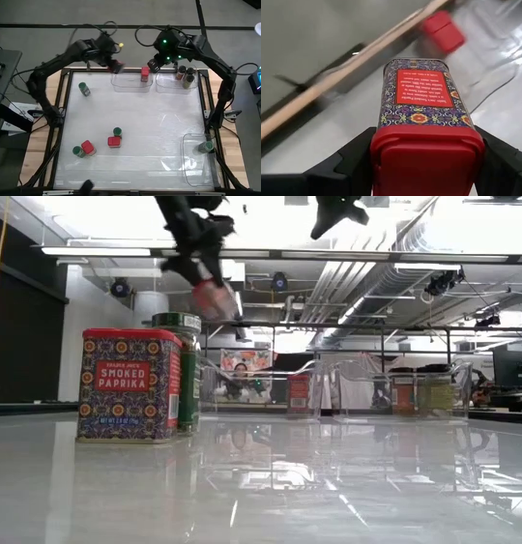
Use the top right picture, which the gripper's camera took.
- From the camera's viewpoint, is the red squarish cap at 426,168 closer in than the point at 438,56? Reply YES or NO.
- YES
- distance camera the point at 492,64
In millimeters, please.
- About 393 mm from the camera.
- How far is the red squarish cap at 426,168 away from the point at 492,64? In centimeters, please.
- I'd say 38.0 cm.
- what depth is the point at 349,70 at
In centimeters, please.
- It's about 35.6 cm away.
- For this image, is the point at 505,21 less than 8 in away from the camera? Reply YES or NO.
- NO
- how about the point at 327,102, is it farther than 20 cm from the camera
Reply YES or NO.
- YES
